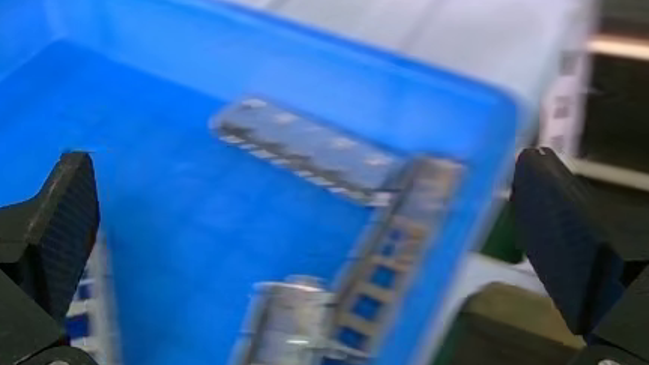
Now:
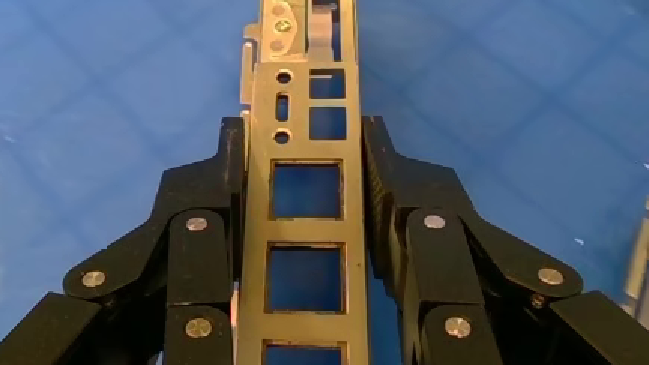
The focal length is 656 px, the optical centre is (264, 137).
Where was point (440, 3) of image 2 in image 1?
[170, 203]
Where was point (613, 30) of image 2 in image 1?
[261, 197]
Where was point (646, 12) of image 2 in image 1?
[277, 183]
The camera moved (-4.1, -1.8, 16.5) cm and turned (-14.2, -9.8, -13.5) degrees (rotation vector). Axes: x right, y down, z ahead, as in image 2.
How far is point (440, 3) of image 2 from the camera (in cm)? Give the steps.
Same point in image 1: (170, 203)
Lens distortion: small
Corrected for the turn = (170, 203) rotated by (14.2, 9.8, 13.5) degrees = (289, 30)
Parallax in x = 289 - 440 = -151 px
Pixels from centre = 289 - 264 = 25 px
Depth = (focal length * move right - pixels from centre * move ahead) / parallax = (656 * (-4.1) - 25 * 16.5) / (-151) = (-2689.6 - 412.5) / (-151) = -3102.1 / (-151) = 20.5 cm
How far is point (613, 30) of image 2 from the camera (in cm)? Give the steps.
Same point in image 1: (261, 197)
Lens distortion: small
Corrected for the turn = (261, 197) rotated by (14.2, 9.8, 13.5) degrees = (379, 45)
Parallax in x = 379 - 613 = -234 px
Pixels from centre = 379 - 264 = 115 px
Depth = (focal length * move right - pixels from centre * move ahead) / parallax = (656 * (-4.1) - 115 * 16.5) / (-234) = (-2689.6 - 1897.5) / (-234) = -4587.1 / (-234) = 19.6 cm
